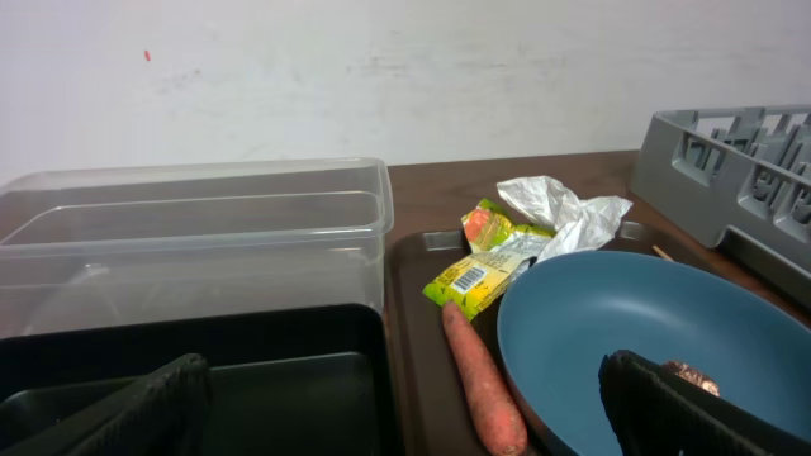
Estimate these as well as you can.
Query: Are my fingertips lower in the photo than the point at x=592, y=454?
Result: No.
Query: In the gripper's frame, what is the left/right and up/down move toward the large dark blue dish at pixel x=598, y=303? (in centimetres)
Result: Right by 15.4 centimetres / down by 12.8 centimetres.
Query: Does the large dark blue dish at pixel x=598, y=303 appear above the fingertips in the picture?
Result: Yes.
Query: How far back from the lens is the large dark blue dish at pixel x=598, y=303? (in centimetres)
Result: About 33.2 centimetres.
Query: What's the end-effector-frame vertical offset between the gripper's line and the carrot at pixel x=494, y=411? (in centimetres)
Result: Down by 12.7 centimetres.
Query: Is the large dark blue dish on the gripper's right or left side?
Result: Right.
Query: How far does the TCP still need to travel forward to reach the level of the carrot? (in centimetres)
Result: About 9.6 centimetres.
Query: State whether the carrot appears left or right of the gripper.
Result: Right.
